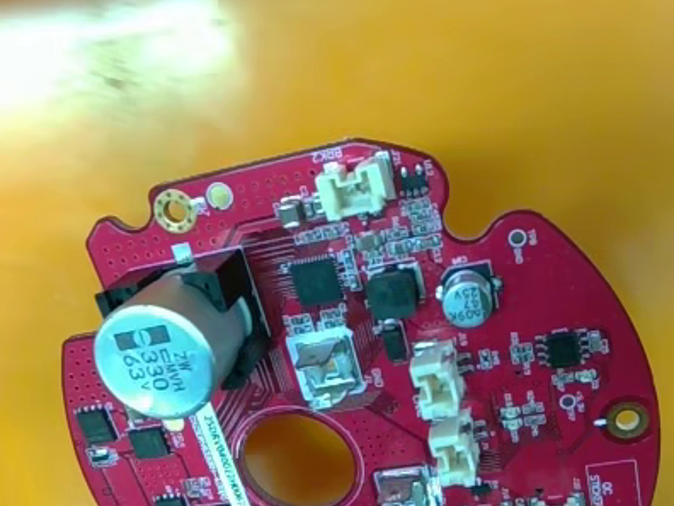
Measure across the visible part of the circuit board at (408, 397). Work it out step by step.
Real size ≈ 9.7 cm
Opposite edges: (65, 400), (654, 396)
Apparent size = sqrt((654 - 65)^2 + (400 - 396)^2) = 589 px
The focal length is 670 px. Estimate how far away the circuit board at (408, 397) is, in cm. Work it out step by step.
Distance from the camera = focal length * real size / apparent size = 670 * 9.7 / 589 = 11.0 cm
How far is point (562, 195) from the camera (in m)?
0.122
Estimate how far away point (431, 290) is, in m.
0.103
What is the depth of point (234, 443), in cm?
11.2
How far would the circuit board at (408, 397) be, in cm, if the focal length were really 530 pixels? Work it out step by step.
Distance from the camera = focal length * real size / apparent size = 530 * 9.7 / 589 = 8.7 cm
